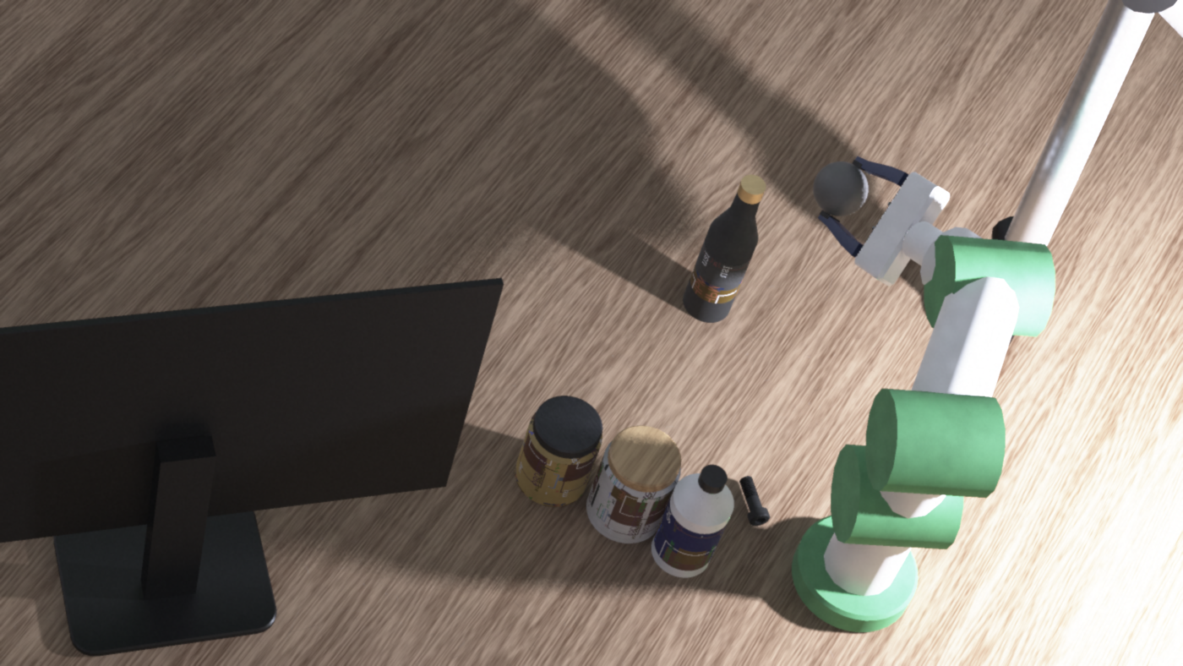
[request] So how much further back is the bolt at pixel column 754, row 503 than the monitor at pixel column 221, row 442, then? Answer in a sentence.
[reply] Depth difference is 0.39 m.
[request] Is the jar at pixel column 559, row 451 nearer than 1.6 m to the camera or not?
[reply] nope
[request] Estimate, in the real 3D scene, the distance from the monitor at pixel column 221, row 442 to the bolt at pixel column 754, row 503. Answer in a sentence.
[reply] It's about 0.68 m.
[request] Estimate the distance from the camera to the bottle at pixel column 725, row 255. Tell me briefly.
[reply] Depth: 2.96 m.
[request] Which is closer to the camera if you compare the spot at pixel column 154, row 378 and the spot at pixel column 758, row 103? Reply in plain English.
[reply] The spot at pixel column 154, row 378, by the look of it.
